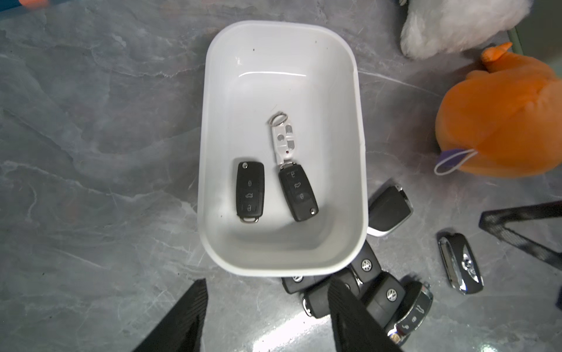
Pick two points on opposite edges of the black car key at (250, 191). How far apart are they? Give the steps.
Real span ≈ 3.3 cm
Edges: (236, 191), (264, 191)
Apparent span = 264 − 236 = 28 px
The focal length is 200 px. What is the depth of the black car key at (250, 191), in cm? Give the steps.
Distance = focal length × real span / apparent span = 200 × 3.3 / 28 = 23.6 cm
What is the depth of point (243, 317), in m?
0.230
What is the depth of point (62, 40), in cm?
26.8
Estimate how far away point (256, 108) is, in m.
0.269
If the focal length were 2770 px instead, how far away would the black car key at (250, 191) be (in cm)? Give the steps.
Distance = focal length × real span / apparent span = 2770 × 3.3 / 28 = 326.5 cm
